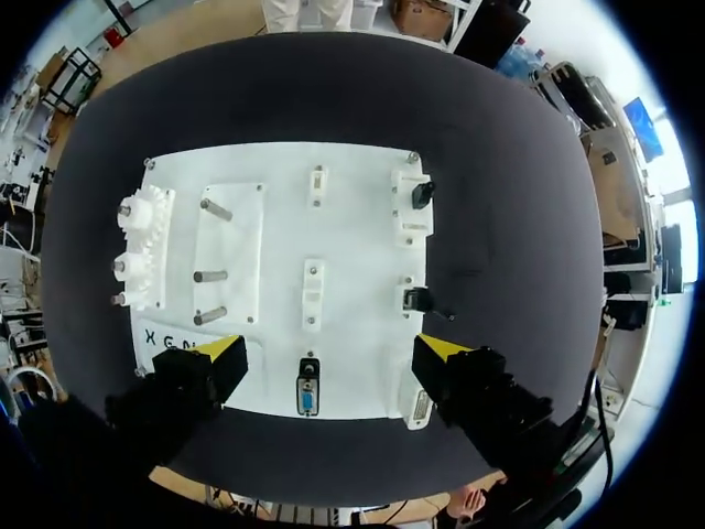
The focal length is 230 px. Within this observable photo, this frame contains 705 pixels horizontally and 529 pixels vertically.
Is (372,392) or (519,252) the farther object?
(519,252)

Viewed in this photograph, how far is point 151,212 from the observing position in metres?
0.160

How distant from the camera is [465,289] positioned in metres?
0.202

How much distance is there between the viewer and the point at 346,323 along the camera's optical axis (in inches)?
7.29

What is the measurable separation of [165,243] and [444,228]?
267 millimetres

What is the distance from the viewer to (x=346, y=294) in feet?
0.612

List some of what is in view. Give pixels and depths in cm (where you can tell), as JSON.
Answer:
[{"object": "silver multi-pin socket", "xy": [419, 409], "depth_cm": 12.7}, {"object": "white toothed gear block", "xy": [138, 248]}]

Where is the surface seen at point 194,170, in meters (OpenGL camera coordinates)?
(-0.143, 0.086, -0.186)

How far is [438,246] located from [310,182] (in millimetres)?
129

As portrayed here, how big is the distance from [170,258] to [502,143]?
0.398 metres

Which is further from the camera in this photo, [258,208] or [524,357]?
[524,357]

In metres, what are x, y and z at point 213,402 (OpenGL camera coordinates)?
(-0.048, -0.055, -0.066)

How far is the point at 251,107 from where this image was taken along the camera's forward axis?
20.1cm

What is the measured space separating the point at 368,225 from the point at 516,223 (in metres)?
0.181

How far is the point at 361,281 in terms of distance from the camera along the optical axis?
188mm

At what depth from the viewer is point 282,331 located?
182mm

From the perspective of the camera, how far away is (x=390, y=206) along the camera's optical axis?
0.193 metres
